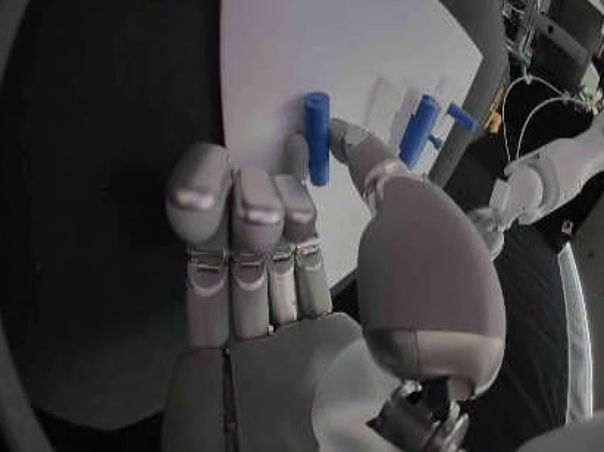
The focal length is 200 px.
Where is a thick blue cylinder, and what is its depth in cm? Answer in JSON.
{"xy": [315, 103], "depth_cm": 10.1}
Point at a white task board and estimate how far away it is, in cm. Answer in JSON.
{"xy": [310, 3], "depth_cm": 7.6}
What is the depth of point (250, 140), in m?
0.098
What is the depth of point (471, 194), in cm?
163.6
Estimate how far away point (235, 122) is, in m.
0.087
